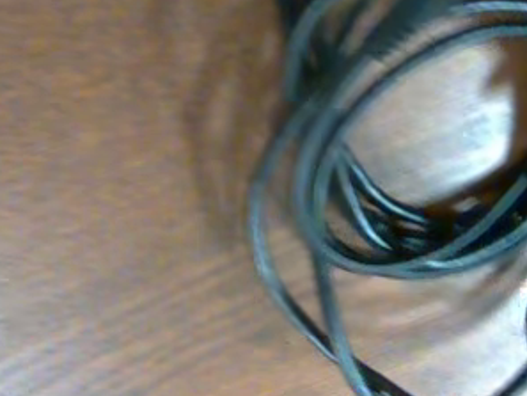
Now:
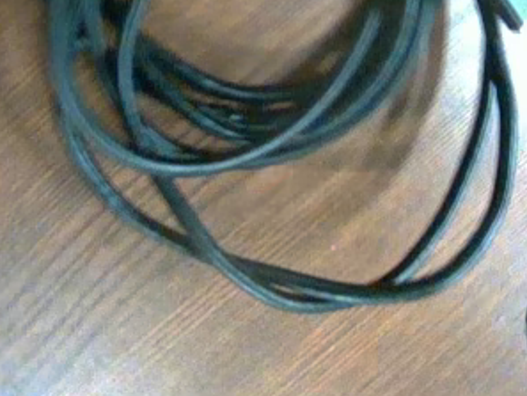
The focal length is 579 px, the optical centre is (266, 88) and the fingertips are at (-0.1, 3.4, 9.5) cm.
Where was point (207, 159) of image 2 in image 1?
[355, 256]
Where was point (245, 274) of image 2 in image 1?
[360, 375]
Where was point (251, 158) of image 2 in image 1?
[392, 269]
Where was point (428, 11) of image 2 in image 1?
out of view
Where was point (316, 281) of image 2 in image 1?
out of view
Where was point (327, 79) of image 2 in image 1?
[465, 219]
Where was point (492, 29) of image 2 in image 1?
out of view
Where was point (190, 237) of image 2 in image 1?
[324, 323]
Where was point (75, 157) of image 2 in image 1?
[251, 217]
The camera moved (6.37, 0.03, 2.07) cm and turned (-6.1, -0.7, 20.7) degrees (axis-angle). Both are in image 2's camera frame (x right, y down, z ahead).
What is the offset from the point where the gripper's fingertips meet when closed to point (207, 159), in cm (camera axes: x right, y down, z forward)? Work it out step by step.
In image 1: (355, 256)
Lens distortion: small
Corrected for the turn = (355, 256) rotated by (6.1, 0.7, -20.7) degrees = (402, 150)
Disparity in x = 402 - 207 = 195 px
Pixels from centre = 402 - 266 = 136 px
Depth = (focal length · move right - pixels from centre · move ahead) / disparity = (579 · 6.37 - 136 · 2.07) / 195 = (3688.23 - 281.52) / 195 = 3406.71 / 195 = 17.5 cm
Right of the camera = (x - centre x) · depth / focal length = (207 - 266) · 17.5 / 579 = -1.8 cm
Down from the camera = (y - centre y) · depth / focal length = (159 - 88) · 17.5 / 579 = 2.1 cm
From the fingertips = (right, down, depth) - fingertips = (-1.8, 2.1, 17.5) - (-0.1, 3.4, 9.5) = (-1.7, -1.3, 8.0) cm
Between the fingers? no
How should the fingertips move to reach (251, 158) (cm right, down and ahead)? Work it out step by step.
In image 1: (392, 269)
Lens distortion: small
Corrected for the turn = (392, 269) rotated by (6.1, 0.7, -20.7) degrees = (440, 149)
Disparity in x = 440 - 251 = 189 px
Pixels from centre = 440 - 266 = 174 px
Depth = (focal length · move right - pixels from centre · move ahead) / disparity = (579 · 6.37 - 174 · 2.07) / 189 = (3688.23 - 360.18) / 189 = 3328.05 / 189 = 17.6 cm
Right of the camera = (x - centre x) · depth / focal length = (251 - 266) · 17.6 / 579 = -0.5 cm
Down from the camera = (y - centre y) · depth / focal length = (158 - 88) · 17.6 / 579 = 2.1 cm
From the fingertips = (right, down, depth) - fingertips = (-0.5, 2.1, 17.6) - (-0.1, 3.4, 9.5) = (-0.4, -1.3, 8.1) cm
Between the fingers? no
